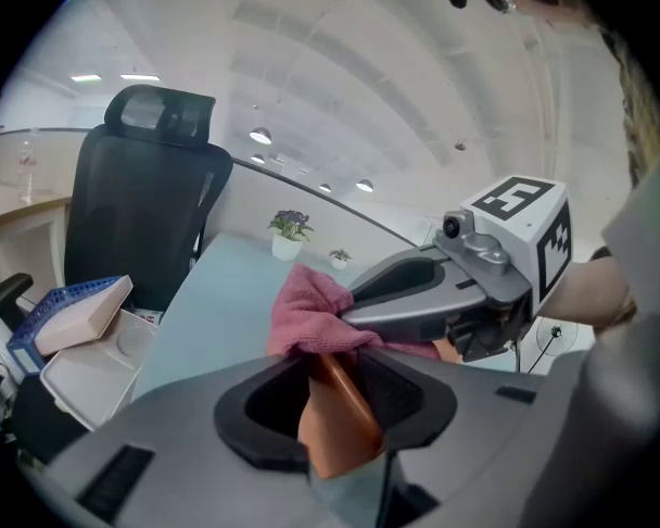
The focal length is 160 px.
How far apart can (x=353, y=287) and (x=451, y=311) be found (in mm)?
80

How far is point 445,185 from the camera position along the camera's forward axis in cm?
336.5

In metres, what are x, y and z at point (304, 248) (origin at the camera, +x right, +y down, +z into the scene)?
(-0.108, -0.067, 0.684)

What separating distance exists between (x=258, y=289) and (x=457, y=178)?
4.778 metres

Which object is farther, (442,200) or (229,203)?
(442,200)

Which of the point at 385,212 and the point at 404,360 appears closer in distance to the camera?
the point at 404,360

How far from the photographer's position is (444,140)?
263.7cm

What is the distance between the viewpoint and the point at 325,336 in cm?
8.8

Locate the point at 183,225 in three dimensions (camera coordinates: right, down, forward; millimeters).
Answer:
(-391, -103, 345)

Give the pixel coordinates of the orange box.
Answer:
[335, 425]

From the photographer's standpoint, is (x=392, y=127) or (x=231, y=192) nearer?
(x=231, y=192)

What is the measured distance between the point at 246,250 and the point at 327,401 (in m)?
0.423

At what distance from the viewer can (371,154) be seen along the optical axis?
4055 millimetres

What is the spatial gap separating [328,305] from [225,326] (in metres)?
0.151

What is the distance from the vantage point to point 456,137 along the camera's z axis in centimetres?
239.0

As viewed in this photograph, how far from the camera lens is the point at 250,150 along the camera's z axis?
4.217 meters

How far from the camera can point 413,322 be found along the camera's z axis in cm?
9.3

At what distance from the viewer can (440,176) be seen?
348.2cm
